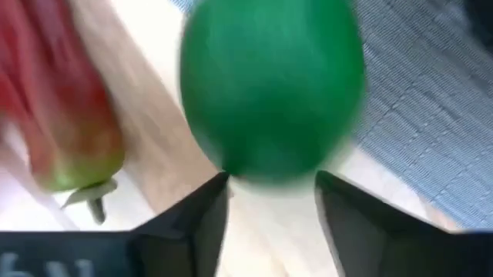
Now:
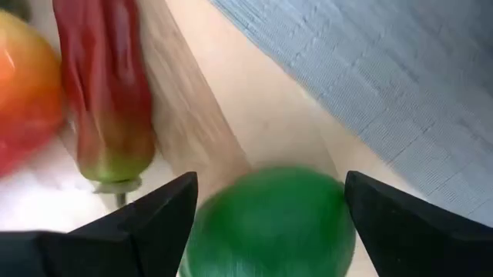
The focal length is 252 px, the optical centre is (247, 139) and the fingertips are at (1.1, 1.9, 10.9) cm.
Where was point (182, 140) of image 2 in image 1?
[138, 142]
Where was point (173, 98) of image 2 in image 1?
[122, 99]
